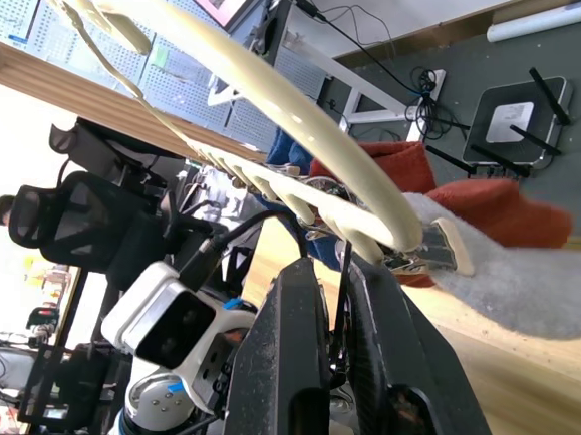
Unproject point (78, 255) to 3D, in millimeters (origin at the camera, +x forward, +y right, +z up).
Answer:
(1590, -860, -154)

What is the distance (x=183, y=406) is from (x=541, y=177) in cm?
101.2

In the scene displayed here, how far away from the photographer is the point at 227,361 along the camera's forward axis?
0.220m

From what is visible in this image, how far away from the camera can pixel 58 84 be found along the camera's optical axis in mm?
458

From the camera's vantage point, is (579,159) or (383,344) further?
(579,159)

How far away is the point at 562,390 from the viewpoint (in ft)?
0.892

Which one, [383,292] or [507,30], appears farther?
[507,30]

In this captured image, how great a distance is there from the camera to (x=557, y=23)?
3.386 ft

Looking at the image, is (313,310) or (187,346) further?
(187,346)

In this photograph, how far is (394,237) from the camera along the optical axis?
6.3 centimetres

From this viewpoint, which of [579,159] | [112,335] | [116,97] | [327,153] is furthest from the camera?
[579,159]

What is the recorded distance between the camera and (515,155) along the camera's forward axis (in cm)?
100.2

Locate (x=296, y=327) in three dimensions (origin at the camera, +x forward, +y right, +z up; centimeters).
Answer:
(6.8, 0.1, -1.9)

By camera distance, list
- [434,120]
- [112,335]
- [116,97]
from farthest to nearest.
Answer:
[434,120], [116,97], [112,335]

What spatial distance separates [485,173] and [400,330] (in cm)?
113.9

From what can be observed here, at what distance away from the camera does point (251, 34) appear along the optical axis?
1191 millimetres

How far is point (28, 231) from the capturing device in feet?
4.967

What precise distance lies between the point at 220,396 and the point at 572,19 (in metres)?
1.256

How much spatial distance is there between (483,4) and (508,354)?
3.988 feet

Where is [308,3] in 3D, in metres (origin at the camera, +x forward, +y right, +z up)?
(1.052, 0.048, 0.572)

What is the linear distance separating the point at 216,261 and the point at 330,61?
1.111 m

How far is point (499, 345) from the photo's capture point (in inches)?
12.47
